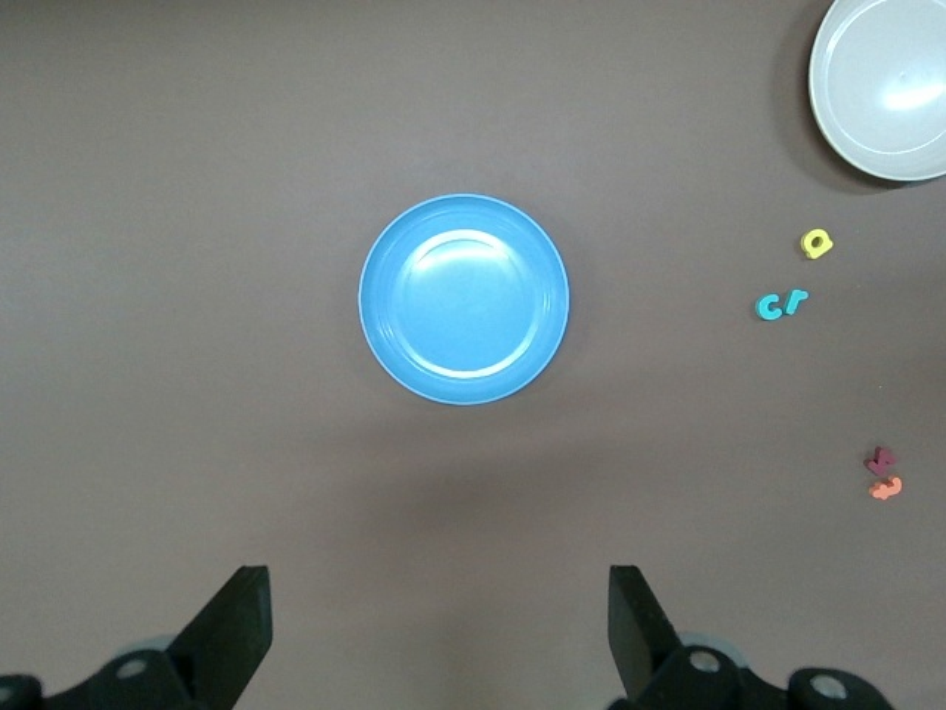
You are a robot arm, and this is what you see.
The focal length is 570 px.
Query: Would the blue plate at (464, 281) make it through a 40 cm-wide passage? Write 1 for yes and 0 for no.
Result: 1
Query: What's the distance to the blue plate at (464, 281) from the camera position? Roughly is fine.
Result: About 56 cm.
